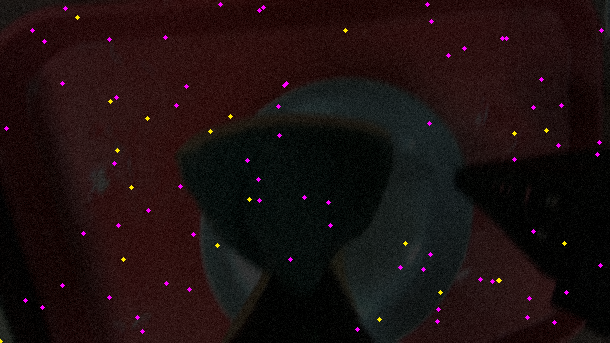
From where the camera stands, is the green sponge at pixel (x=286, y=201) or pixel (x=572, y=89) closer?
green sponge at pixel (x=286, y=201)
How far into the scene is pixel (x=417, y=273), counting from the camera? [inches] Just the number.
9.2
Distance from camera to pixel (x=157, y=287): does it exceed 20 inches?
No.
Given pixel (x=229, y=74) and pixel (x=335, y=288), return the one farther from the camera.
pixel (x=229, y=74)
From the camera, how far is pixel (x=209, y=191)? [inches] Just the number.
3.0
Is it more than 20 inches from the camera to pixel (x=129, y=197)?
No.
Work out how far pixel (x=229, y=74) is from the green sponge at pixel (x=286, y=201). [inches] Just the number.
5.4
